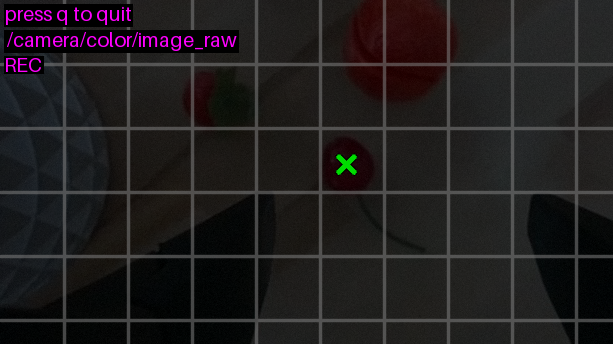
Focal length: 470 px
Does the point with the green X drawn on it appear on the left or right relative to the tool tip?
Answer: left
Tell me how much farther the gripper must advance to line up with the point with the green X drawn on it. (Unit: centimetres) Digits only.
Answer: 7.9
